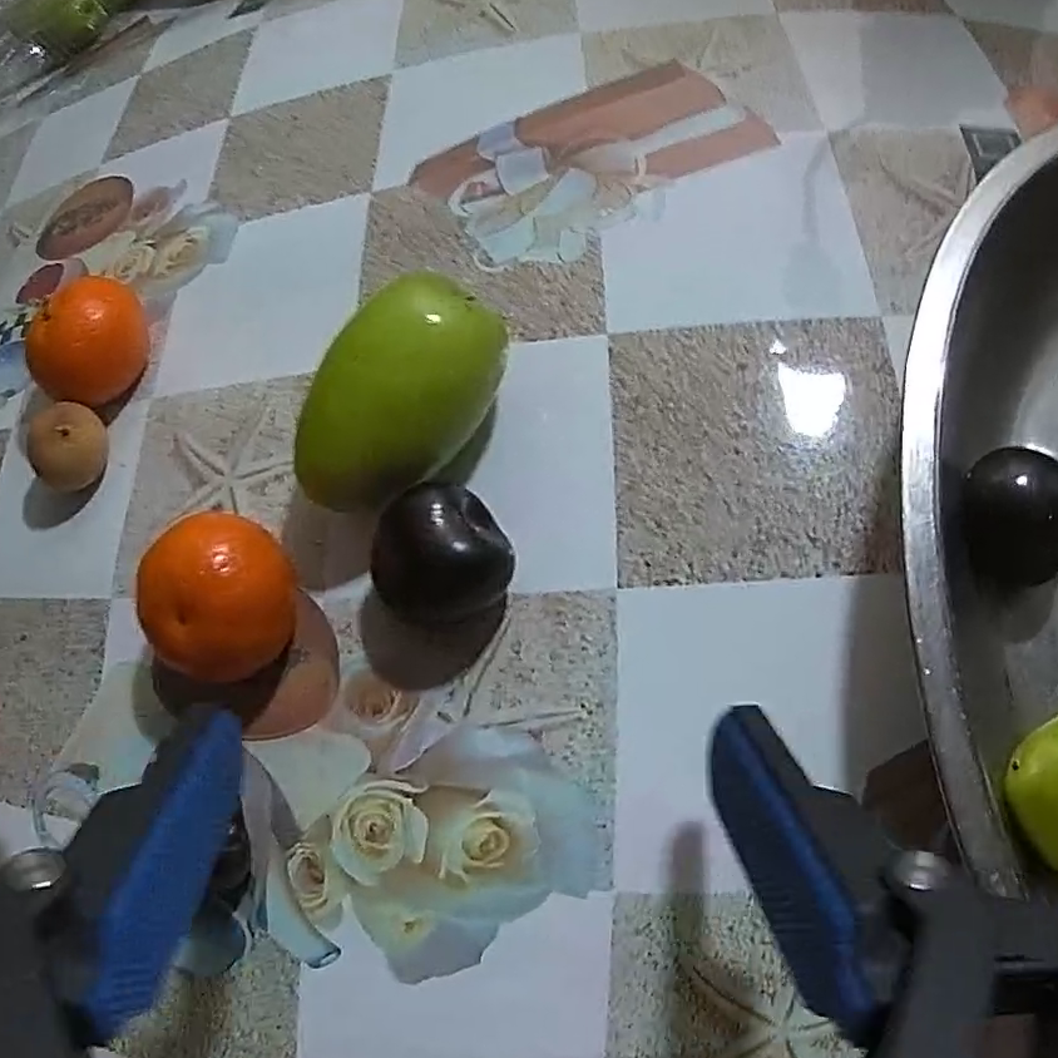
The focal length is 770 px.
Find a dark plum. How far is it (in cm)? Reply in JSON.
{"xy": [441, 554], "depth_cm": 14.6}
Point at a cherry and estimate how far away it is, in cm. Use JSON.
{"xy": [1018, 513], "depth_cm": 11.7}
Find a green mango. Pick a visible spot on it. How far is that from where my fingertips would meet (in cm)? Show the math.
Where the fingertips would meet: pixel (474, 726), depth ≈ 12.9 cm
Green mango: pixel (401, 387), depth ≈ 15.1 cm
Forward = object depth - fingertip depth = 15.1 - 12.9 = 2.2 cm
Right of the fingertips ≈ -1.4 cm
Down from the fingertips ≈ -6.2 cm
Total distance = √(forward² + right² + down²) = √(2.2² + (-1.4)² + (-6.2)²) = 6.7 cm
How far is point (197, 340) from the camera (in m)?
0.216
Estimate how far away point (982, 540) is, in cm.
12.3
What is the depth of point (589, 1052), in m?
0.122
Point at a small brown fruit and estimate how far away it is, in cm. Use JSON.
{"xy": [68, 445], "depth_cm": 19.3}
